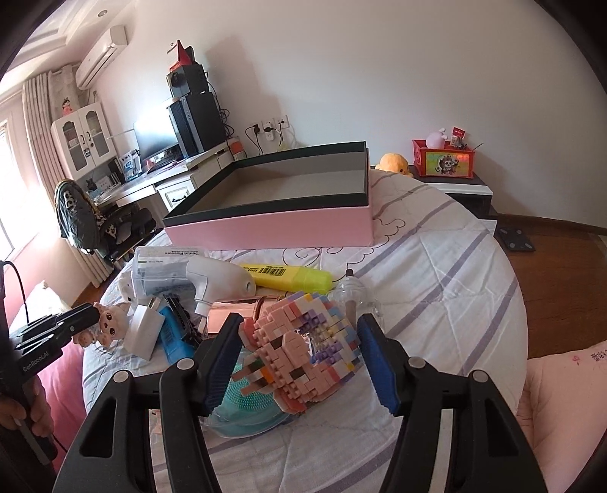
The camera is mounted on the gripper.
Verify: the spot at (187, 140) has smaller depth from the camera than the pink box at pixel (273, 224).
no

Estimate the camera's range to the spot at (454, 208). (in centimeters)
24.7 centimeters

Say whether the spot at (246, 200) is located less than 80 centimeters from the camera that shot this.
yes

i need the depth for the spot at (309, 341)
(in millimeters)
102 millimeters

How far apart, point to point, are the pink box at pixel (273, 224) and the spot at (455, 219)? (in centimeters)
21.3 centimeters

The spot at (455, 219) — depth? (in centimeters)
22.9 centimeters

